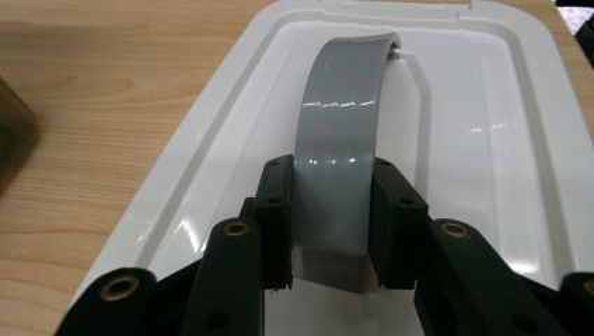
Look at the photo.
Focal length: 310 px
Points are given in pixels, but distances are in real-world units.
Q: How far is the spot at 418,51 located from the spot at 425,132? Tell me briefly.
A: About 0.067 m.
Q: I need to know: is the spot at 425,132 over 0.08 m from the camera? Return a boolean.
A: True
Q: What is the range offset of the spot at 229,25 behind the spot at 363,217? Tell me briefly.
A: by 0.131 m
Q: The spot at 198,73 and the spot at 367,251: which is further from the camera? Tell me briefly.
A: That's the spot at 198,73.
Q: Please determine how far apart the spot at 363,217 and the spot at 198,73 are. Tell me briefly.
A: Straight line: 0.152 m.
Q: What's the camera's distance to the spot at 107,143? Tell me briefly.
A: 0.165 m, roughly.
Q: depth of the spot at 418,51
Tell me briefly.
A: Approximately 0.189 m.
